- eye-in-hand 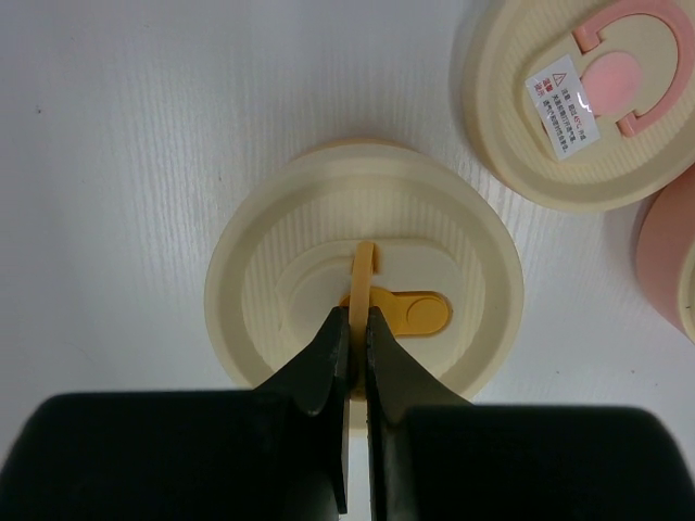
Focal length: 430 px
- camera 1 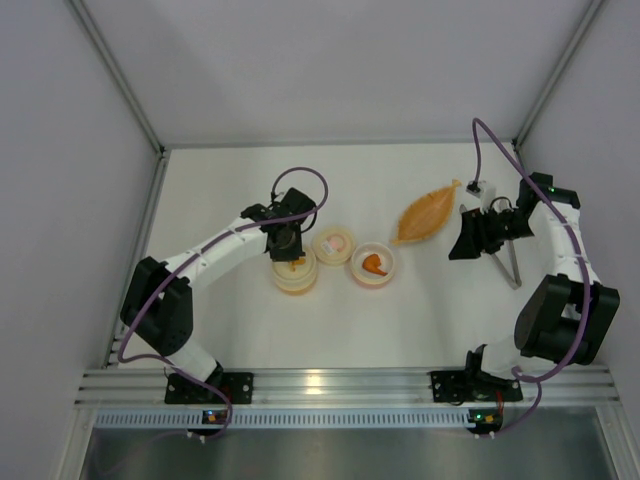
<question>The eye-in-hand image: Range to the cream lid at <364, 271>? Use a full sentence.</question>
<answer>The estimated depth of the cream lid at <364, 271> from the camera is 134 mm.</answer>
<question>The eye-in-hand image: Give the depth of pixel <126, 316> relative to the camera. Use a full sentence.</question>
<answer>Pixel <126, 316> sits 242 mm from the camera.</answer>
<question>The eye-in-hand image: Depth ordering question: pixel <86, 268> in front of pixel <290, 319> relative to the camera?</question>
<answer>no</answer>
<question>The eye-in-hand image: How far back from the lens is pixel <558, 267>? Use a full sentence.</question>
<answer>The photo places pixel <558, 267> at a depth of 233 mm.</answer>
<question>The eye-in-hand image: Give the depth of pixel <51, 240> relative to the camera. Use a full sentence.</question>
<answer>Looking through the camera, pixel <51, 240> is about 222 mm away.</answer>
